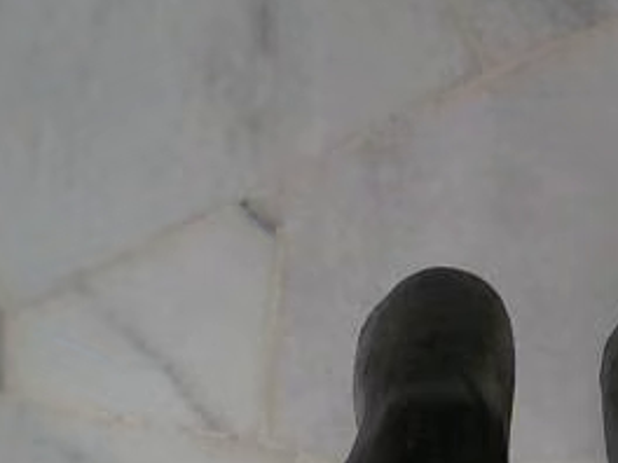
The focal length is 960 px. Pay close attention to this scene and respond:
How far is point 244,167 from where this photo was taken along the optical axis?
687mm

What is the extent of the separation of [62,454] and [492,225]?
0.351m

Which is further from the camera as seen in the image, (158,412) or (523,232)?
(158,412)

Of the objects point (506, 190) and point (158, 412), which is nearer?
point (506, 190)

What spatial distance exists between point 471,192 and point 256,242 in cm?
15.4

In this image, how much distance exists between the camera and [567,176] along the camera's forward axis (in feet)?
2.040

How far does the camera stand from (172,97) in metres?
0.704

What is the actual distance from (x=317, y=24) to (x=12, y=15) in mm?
223

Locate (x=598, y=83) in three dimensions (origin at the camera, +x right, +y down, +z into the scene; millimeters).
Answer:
(189, -99, 617)

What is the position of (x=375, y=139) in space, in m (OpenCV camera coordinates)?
(0.046, -0.063, 0.660)

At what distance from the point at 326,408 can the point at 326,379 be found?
0.020 meters

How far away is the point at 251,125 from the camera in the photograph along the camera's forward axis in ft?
2.252

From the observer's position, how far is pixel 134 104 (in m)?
0.712

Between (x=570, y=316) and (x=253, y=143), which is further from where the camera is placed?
(x=253, y=143)

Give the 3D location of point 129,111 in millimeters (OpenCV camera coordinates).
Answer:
(-123, -84, 712)

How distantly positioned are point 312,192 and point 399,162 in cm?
6.4

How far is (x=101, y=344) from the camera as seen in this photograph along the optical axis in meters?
0.715

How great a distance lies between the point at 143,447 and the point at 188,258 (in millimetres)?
139

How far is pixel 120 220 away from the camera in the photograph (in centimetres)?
71.3

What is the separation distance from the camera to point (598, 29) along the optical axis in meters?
0.618

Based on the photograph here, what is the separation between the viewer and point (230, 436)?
687mm
